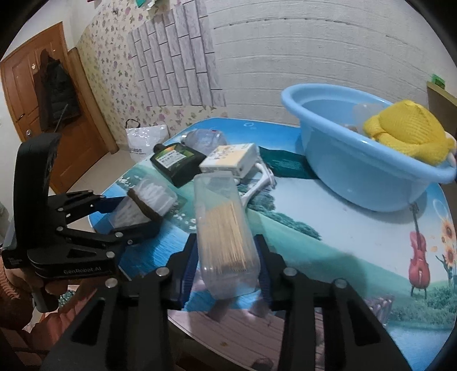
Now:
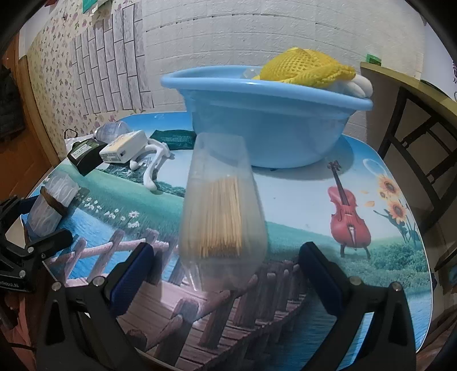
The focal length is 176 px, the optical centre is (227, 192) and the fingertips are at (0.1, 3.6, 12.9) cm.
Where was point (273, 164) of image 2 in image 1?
[376, 208]
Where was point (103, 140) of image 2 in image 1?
[196, 149]
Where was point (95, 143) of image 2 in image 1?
[188, 151]
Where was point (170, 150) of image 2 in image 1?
[275, 175]
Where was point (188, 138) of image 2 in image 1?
[300, 165]
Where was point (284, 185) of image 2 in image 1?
[377, 225]
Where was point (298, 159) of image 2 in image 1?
[394, 206]
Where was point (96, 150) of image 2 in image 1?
[195, 161]
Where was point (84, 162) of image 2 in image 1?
[181, 174]
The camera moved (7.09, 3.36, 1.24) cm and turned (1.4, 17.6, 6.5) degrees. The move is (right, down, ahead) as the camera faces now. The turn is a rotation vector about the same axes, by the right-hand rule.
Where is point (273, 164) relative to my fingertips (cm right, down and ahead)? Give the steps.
Match in image 1: (376, 208)
Lens distortion: large, but it has little effect on this depth
Without the rotation = (376, 208) rotated by (-1.4, -17.6, -6.5) degrees = (302, 198)
Parallax in y = 198 − 164 = 34 px
Pixels from centre = 198 − 192 = 6 px
Depth = (focal length × move down − pixels from centre × move ahead) ÷ parallax = (176 × 3.36 − 6 × 1.24) ÷ 34 = (591.36 − 7.44) ÷ 34 = 583.92 ÷ 34 = 17.2 cm
Right of the camera ≈ 4.7 cm
Down from the camera ≈ -2.9 cm
From the fingertips = (right, down, depth) − fingertips = (4.7, -2.9, 17.2) − (0.1, 3.6, 12.9) = (4.6, -6.5, 4.3) cm
Between the fingers? no
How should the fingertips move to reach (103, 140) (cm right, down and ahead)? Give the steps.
Match in image 1: (196, 149)
Lens distortion: too large to triangulate
Depth ≈ 23.2 cm
Right of the camera ≈ -20.8 cm
Down from the camera ≈ -8.8 cm
From the fingertips = (right, down, depth) − fingertips = (-20.8, -8.8, 23.2) − (0.1, 3.6, 12.9) = (-20.9, -12.4, 10.3) cm
Between the fingers? no
